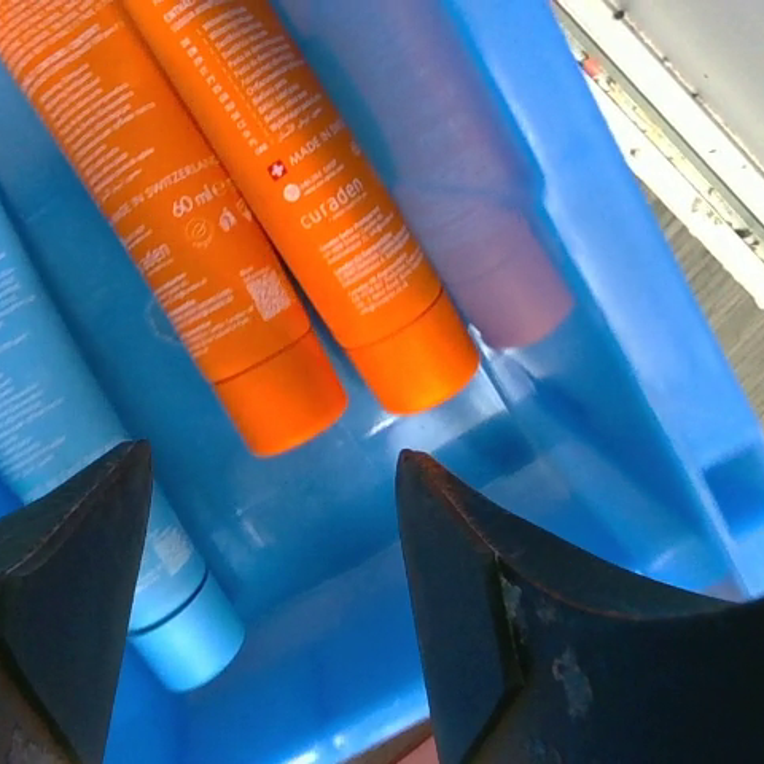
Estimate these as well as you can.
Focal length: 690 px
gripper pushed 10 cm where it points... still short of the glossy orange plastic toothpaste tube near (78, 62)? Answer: Nope.
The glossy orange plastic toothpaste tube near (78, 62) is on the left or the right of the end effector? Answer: Left.
